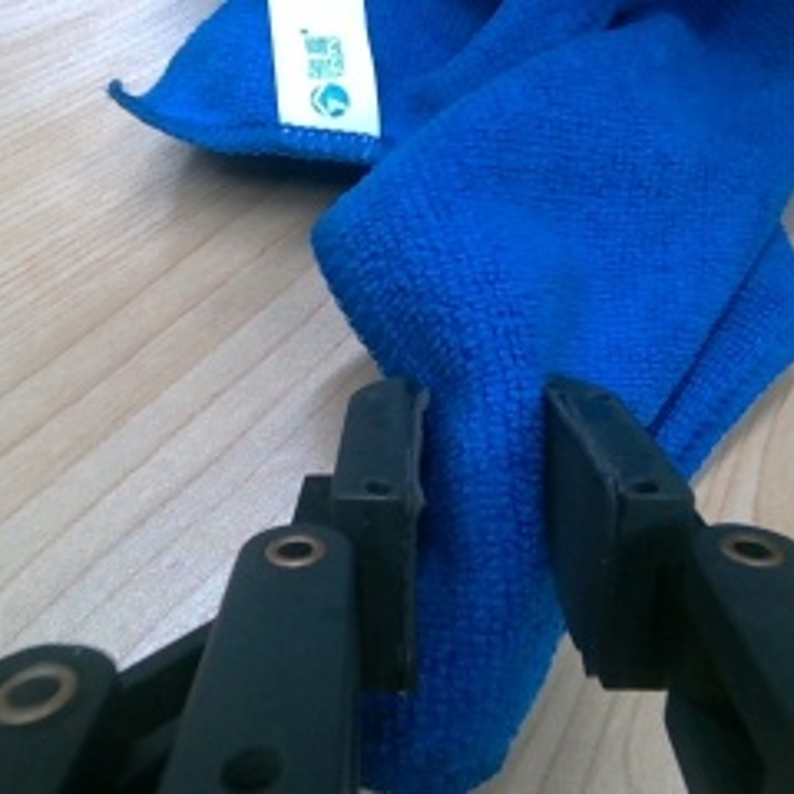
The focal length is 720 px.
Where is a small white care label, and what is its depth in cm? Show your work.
Pixel: (322, 57)
Opposite edges: (274, 72), (373, 63)
Apparent span = √((373 - 274)² + (72 - 63)²) = 99 px
Real span ≈ 2.0 cm
Distance = focal length × real span / apparent span = 720 × 2.0 / 99 = 14.5 cm
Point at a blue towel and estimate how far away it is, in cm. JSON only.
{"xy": [550, 239], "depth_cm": 10.6}
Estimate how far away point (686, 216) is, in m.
0.130
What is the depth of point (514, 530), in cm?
9.0
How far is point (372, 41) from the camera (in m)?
0.154
